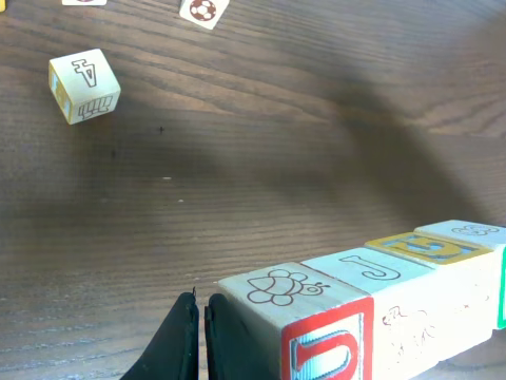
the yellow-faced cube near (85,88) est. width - 3.6 centimeters.
